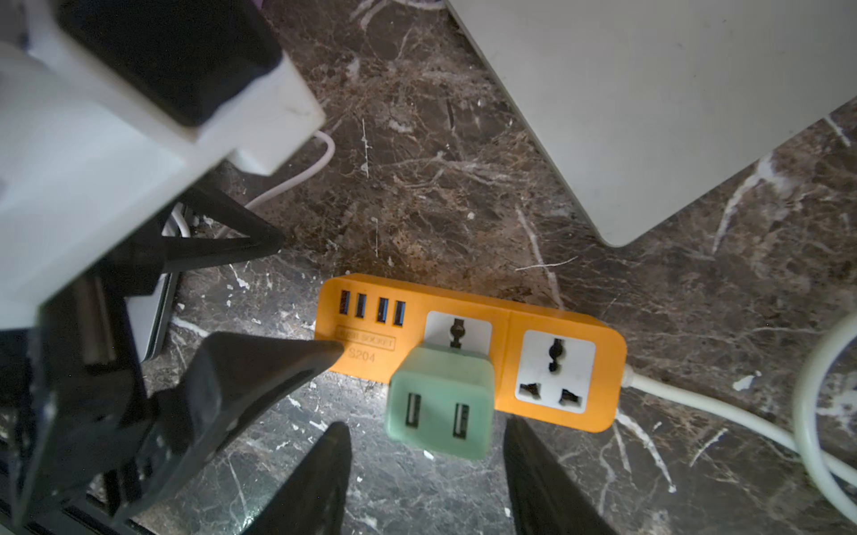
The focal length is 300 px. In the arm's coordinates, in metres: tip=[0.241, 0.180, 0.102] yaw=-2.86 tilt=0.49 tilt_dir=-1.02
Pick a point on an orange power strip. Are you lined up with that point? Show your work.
Orange power strip: pixel (509, 333)
Spot straight below the gripper: (435, 412)
Offset right in the picture ≈ 0.032 m
Offset up in the picture ≈ 0.020 m
Picture right, in the arm's axes = (cos(yaw), sin(yaw)) = (cos(-2.86), sin(-2.86)) = (-0.961, -0.278)
Picture up, in the arm's axes = (-sin(yaw), cos(yaw)) = (0.278, -0.961)
Move = offset right × picture right + offset up × picture up = 0.032 × (-0.961, -0.278) + 0.020 × (0.278, -0.961) = (-0.025, -0.028) m
Target = tip + move = (0.241, 0.180) + (-0.025, -0.028) = (0.216, 0.152) m
Length of the move = √((-0.025)² + (-0.028)²) = 0.038 m
Lined up (within 0.02 m)? 0.038 ≥ 0.02, so no
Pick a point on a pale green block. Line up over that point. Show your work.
Pale green block: pixel (438, 403)
Spot straight below the gripper: (435, 412)
Offset right in the picture ≈ 0.001 m
Offset up in the picture ≈ 0.004 m
Picture right, in the arm's axes = (cos(yaw), sin(yaw)) = (cos(-2.86), sin(-2.86)) = (-0.961, -0.278)
Picture up, in the arm's axes = (-sin(yaw), cos(yaw)) = (0.278, -0.961)
Move = offset right × picture right + offset up × picture up = 0.001 × (-0.961, -0.278) + 0.004 × (0.278, -0.961) = (0.000, -0.004) m
Target = tip + move = (0.241, 0.180) + (0.000, -0.004) = (0.241, 0.176) m
Length of the move = √(0.000² + (-0.004)²) = 0.004 m
Already lined up (within 0.02 m)? 0.004 < 0.02, so yes
